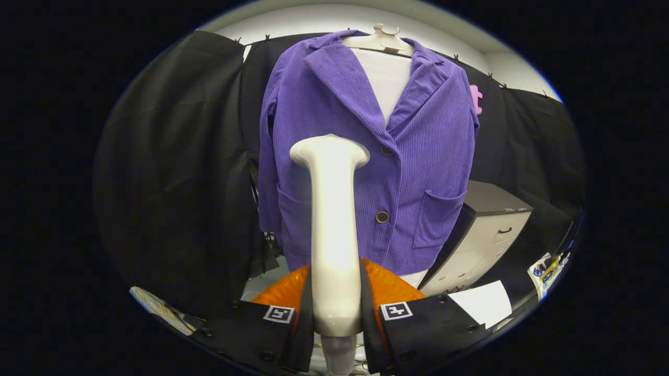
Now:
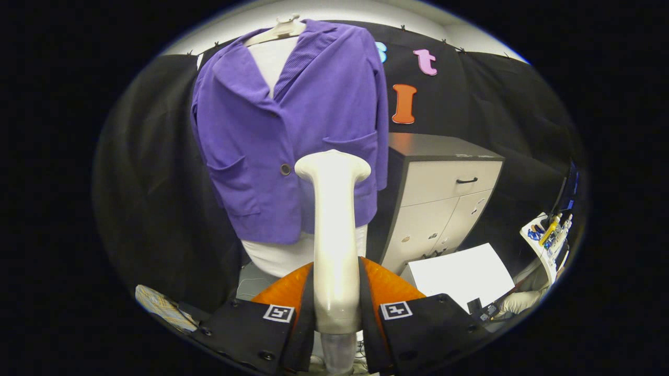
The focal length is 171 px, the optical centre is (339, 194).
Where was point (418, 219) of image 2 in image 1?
[459, 263]
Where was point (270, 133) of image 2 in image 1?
[375, 173]
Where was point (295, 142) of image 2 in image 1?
[403, 191]
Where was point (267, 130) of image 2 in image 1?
[375, 169]
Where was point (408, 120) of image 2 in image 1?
hidden
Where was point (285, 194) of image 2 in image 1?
[373, 241]
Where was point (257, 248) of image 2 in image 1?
hidden
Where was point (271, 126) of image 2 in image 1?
[380, 166]
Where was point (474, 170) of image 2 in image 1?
[510, 221]
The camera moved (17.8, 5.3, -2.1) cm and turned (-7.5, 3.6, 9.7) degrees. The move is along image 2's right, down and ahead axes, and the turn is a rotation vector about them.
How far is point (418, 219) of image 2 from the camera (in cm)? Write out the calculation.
Match in image 1: (459, 263)
Lens distortion: too large to triangulate
Depth ~ 55.1 cm
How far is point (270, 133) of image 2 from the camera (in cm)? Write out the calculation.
Match in image 1: (375, 173)
Lens distortion: too large to triangulate
Depth ~ 30.7 cm
